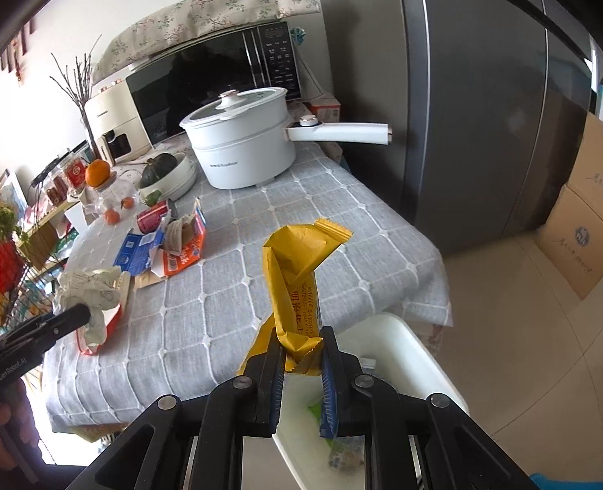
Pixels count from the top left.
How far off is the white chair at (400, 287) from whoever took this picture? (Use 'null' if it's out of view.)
null
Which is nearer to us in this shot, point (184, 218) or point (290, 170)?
point (184, 218)
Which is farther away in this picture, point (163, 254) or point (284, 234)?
point (163, 254)
